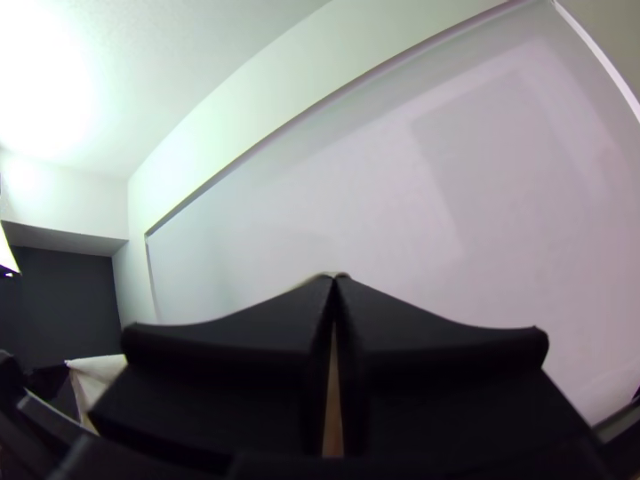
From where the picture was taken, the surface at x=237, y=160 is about 997 millimeters away.
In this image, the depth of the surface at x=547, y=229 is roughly 537 millimeters.
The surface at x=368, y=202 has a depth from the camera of 757 millimeters.
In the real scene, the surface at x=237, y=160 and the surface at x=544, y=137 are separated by 926 millimeters, point to point.
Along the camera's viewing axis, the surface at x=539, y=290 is 546 millimeters out.
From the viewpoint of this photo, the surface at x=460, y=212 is 642 millimeters away.
